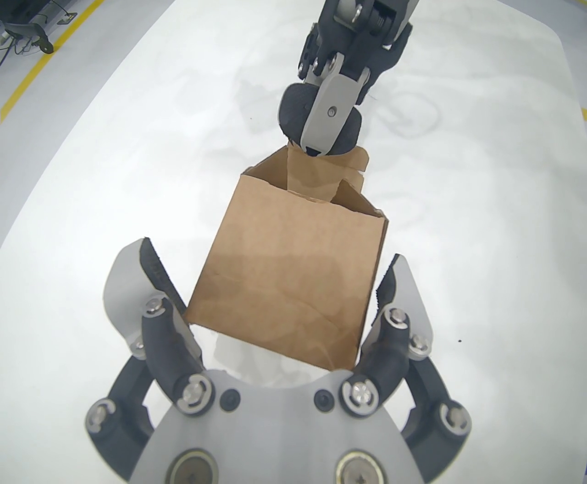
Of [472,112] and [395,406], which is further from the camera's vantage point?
[472,112]

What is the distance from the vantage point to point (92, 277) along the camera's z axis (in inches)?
7.02

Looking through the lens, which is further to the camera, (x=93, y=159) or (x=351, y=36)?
(x=93, y=159)

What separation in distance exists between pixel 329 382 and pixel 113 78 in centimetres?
36.1

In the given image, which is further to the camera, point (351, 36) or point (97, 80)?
point (97, 80)

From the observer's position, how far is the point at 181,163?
21.0cm

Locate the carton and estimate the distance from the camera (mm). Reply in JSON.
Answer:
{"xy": [294, 257], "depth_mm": 105}

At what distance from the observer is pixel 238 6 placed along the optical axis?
272mm

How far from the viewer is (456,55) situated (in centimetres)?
25.7

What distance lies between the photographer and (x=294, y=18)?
26.6cm

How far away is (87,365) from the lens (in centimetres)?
15.4

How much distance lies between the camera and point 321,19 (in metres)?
0.100

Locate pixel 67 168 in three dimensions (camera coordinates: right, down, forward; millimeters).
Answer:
(-216, -78, 208)

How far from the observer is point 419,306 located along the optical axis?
8.7 cm

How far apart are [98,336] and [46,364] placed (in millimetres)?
48

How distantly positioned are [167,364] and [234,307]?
0.037 meters

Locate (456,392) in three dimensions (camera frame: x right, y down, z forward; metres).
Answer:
(0.136, 0.114, 0.159)

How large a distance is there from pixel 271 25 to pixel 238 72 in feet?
0.303
